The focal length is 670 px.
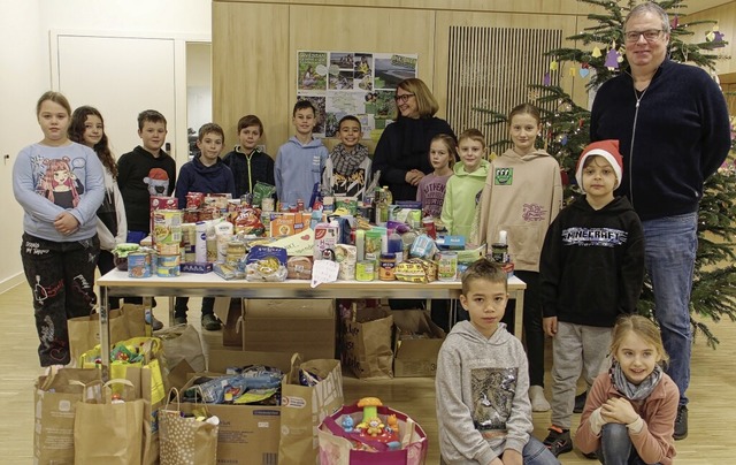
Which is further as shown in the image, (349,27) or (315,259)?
(349,27)

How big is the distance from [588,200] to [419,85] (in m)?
1.90

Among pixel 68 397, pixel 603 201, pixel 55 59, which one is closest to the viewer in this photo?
pixel 68 397

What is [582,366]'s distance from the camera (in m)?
2.95

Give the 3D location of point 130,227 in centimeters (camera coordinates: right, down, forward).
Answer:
(-152, -3, 425)

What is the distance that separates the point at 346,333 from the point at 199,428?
1.43 meters

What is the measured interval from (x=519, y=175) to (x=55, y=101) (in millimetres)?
2336

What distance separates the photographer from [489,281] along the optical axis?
7.64ft

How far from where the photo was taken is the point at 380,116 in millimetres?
5094

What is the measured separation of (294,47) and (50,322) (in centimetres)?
259

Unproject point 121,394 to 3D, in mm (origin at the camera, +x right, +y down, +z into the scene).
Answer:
(-881, 577, 2375)

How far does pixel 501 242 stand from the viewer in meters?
2.65

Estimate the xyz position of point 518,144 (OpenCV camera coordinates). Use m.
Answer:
(0.72, -0.42, 3.21)

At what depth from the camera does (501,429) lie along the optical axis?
2283 millimetres

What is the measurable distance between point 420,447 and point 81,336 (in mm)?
1887

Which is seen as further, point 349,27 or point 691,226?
point 349,27

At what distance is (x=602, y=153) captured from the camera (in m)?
2.64

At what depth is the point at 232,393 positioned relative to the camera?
262cm

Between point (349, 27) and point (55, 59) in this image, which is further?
point (55, 59)

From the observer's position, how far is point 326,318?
365cm

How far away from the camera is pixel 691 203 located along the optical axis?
9.28 feet

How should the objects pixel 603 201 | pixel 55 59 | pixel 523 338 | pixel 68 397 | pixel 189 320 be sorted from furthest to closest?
pixel 55 59 → pixel 189 320 → pixel 523 338 → pixel 603 201 → pixel 68 397

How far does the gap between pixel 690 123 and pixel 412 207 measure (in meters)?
1.37
